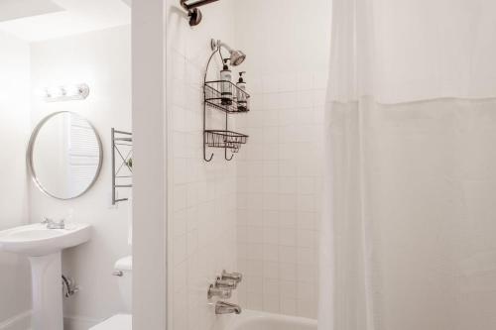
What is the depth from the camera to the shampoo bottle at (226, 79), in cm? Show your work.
Edges: (225, 58), (226, 105)
True span across the line of sight ≈ 23.9 cm
Span in pixels = √((226 - 225)² + (105 - 58)²) = 47 px
Focal length ≈ 270 px
Distance from the camera = focal length × true span / span in pixels = 270 × 23.9 / 47 = 137.3 cm
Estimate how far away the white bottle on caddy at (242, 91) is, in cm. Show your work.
Edges: (242, 71), (243, 112)
True span across the line of sight ≈ 23.9 cm
Span in pixels = √((243 - 242)² + (112 - 71)²) = 41 px
Distance from the camera = focal length × true span / span in pixels = 270 × 23.9 / 41 = 157.4 cm
